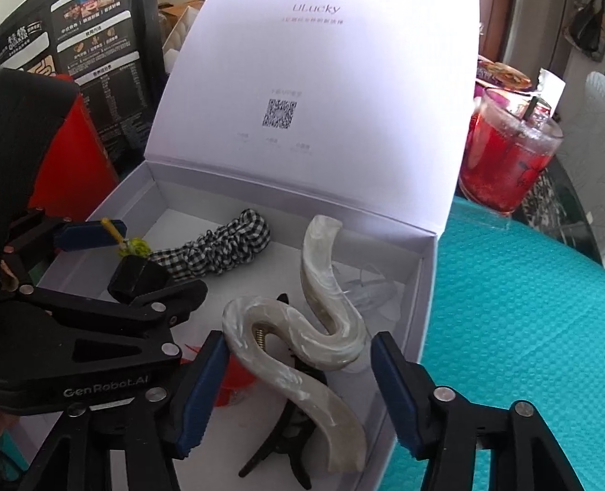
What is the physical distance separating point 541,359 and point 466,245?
0.366 feet

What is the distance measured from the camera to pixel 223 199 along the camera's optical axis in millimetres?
202

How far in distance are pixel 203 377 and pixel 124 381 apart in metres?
0.031

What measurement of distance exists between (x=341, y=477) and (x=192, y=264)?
6.24 inches

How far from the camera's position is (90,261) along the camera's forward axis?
17.4cm

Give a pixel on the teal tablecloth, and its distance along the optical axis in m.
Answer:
[518, 362], 0.150 m

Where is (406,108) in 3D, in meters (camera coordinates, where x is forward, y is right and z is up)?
(0.146, 0.059, 0.079)

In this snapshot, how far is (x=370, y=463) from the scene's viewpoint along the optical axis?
0.094 meters

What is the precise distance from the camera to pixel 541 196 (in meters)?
0.275

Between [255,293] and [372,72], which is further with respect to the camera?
[255,293]

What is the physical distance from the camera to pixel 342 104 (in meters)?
0.156

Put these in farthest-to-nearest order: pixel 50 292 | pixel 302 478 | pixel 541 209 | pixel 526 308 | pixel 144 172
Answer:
pixel 541 209 > pixel 144 172 > pixel 526 308 > pixel 302 478 > pixel 50 292

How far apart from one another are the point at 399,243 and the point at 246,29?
18.7cm

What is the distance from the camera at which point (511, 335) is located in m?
0.162

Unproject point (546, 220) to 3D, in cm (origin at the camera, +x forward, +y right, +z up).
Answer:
(24.9, 28.3, 3.3)

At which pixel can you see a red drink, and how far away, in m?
[502,164], 0.208 m

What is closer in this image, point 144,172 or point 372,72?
point 372,72

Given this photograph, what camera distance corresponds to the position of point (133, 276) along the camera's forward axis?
15.5cm

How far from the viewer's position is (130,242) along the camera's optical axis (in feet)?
0.570

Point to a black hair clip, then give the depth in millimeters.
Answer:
(280, 447), 119 millimeters
